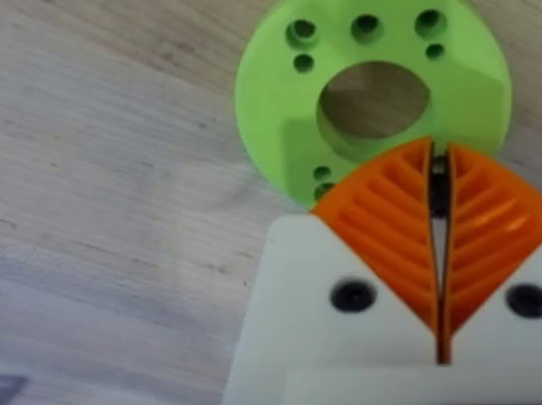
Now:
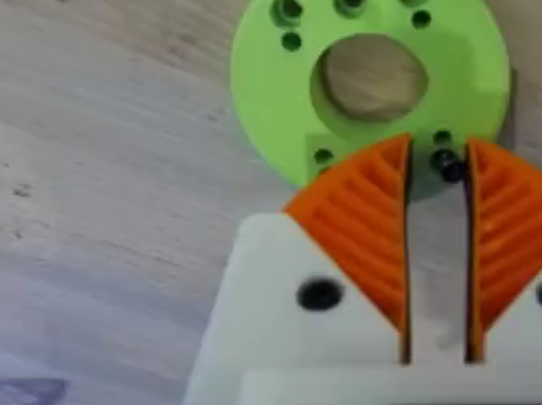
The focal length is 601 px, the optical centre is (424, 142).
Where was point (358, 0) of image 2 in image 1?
[372, 28]
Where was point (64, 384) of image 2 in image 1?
[24, 380]
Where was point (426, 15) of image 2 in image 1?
[440, 48]
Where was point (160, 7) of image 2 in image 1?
[156, 13]
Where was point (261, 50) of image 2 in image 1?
[272, 68]
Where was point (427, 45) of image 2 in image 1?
[437, 74]
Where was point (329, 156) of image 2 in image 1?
[327, 173]
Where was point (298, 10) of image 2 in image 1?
[311, 32]
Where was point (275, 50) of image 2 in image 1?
[286, 69]
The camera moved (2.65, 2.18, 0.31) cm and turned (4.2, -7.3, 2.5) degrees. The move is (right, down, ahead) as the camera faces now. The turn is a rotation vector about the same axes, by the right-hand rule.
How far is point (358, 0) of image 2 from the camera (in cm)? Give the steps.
Match in image 1: (372, 28)
Lens distortion: small
Without the rotation = (372, 28) rotated by (-4.2, 7.3, -2.5) degrees = (445, 74)
Disparity in x = 445 - 358 = 87 px
Pixels from centre = 445 - 424 = 21 px
Depth = (focal length * move right - pixels from centre * move ahead) / disparity = (601 * 2.65 - 21 * 0.31) / 87 = (1592.65 - 6.51) / 87 = 1586.14 / 87 = 18.2 cm
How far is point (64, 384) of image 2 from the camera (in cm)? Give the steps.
Match in image 1: (24, 380)
Lens distortion: small
Without the rotation = (24, 380) rotated by (-4.2, 7.3, -2.5) degrees = (127, 428)
Disparity in x = 127 - 64 = 63 px
Pixels from centre = 127 - 424 = -297 px
Depth = (focal length * move right - pixels from centre * move ahead) / disparity = (601 * 2.65 - (-297) * 0.31) / 63 = (1592.65 - (-92.07)) / 63 = 1684.72 / 63 = 26.7 cm
